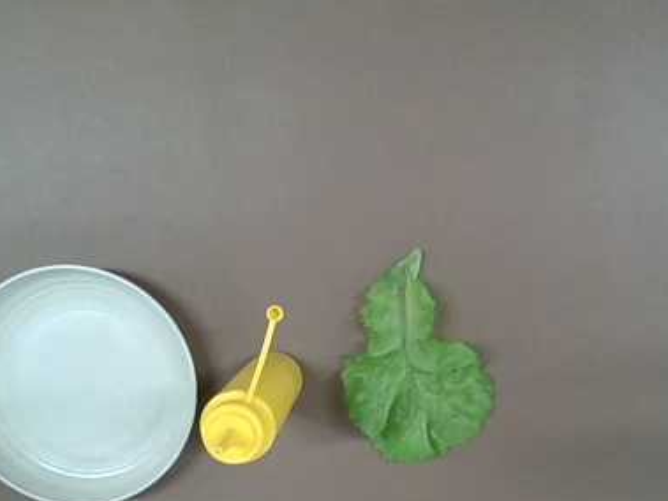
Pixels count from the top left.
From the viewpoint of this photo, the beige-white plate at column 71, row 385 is 570mm away.
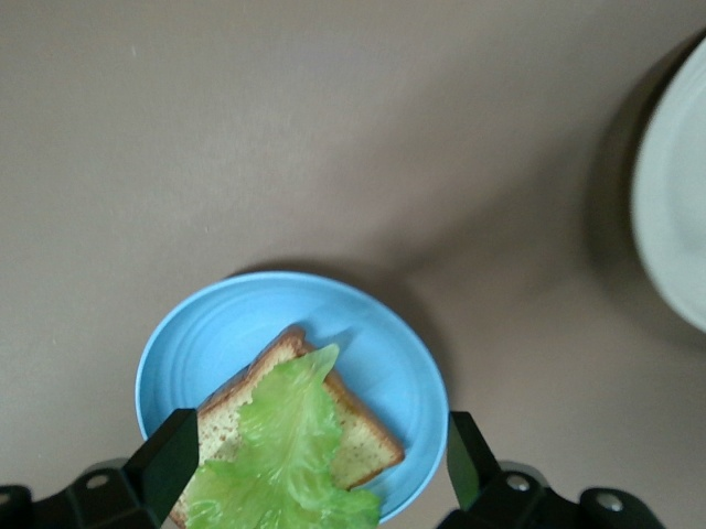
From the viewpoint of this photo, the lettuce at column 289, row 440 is 250mm away.
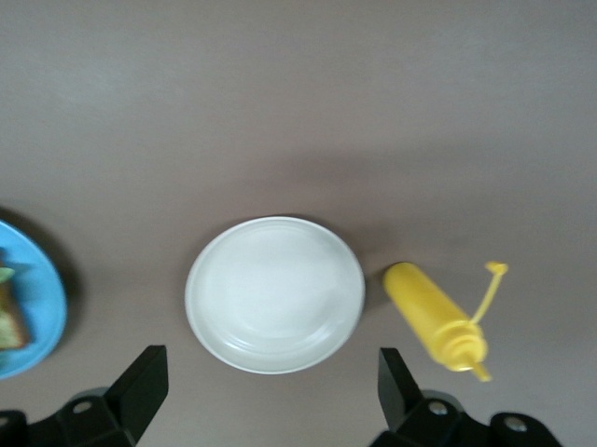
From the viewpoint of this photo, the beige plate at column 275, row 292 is 427mm away.
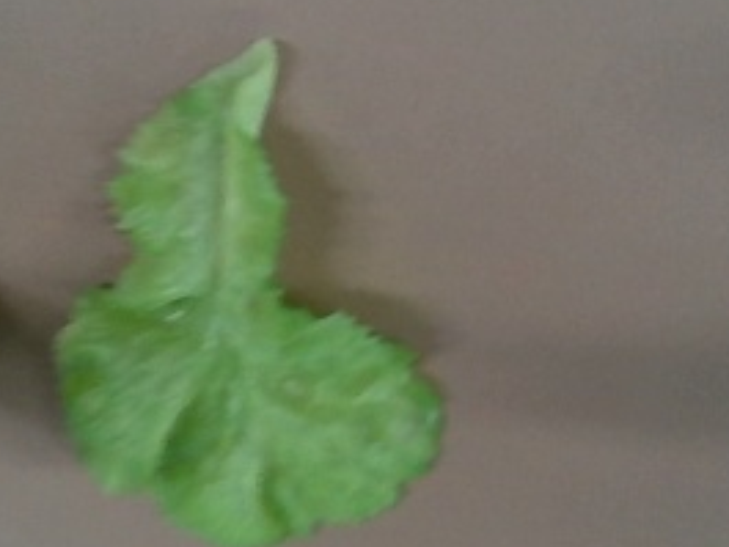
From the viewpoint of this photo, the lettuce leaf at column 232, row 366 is 333mm away.
